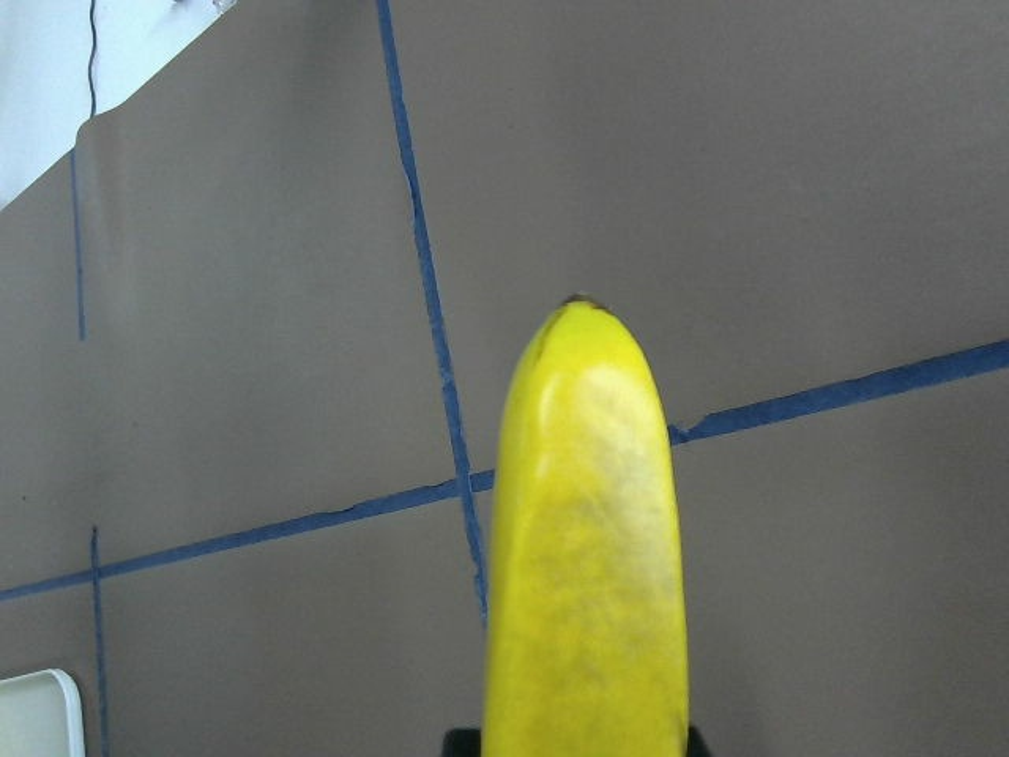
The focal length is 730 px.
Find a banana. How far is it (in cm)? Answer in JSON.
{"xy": [587, 631], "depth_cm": 12.9}
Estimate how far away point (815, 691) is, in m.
0.293
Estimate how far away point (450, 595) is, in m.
0.400
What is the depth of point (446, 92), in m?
0.432
